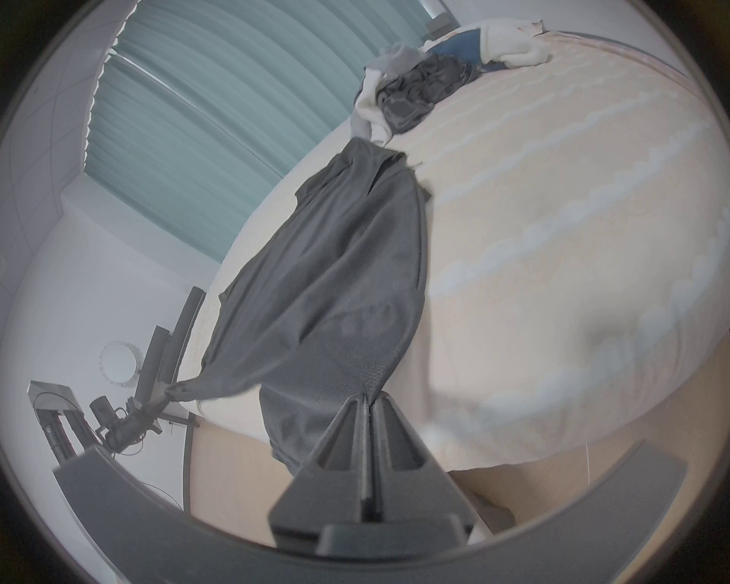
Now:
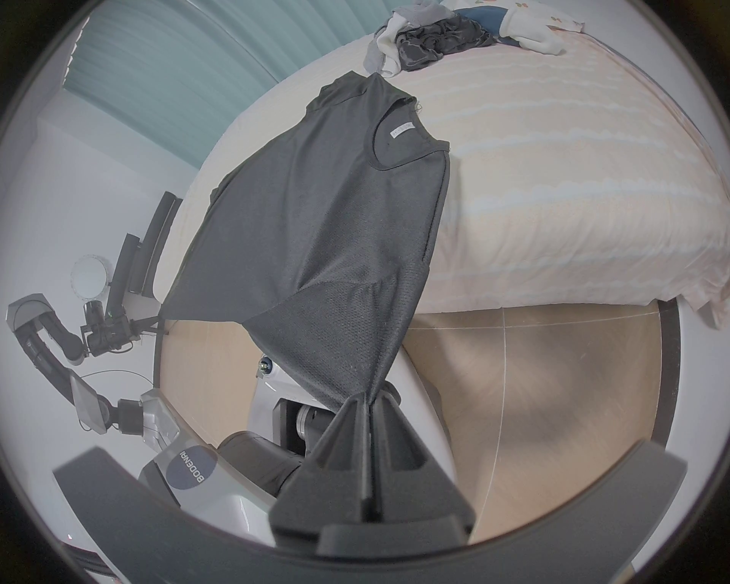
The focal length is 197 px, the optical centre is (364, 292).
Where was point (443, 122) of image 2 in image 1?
[479, 191]
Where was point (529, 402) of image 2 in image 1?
out of view
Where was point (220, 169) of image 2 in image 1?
[231, 274]
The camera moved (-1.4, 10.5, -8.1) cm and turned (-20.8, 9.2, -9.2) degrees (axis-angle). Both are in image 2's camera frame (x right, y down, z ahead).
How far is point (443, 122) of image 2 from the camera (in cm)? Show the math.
Same point in image 1: (479, 191)
Lens distortion: too large to triangulate
Depth by eye ≈ 19.1 cm
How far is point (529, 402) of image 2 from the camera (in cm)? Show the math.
Same point in image 1: out of view, so can't triangulate
Depth by eye ≈ 38.0 cm
